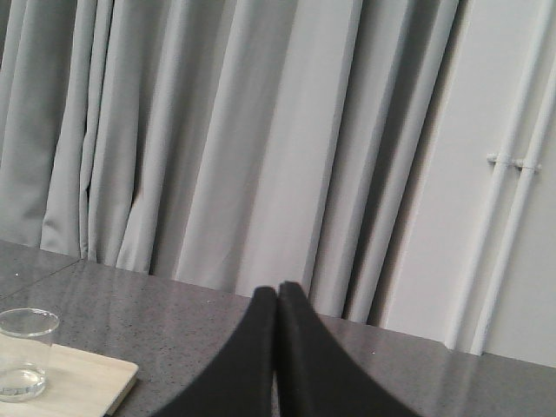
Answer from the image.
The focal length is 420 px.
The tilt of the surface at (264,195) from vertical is 1°.
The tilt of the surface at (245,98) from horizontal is 86°.
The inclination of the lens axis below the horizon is 7°.
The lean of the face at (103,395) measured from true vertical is 89°.
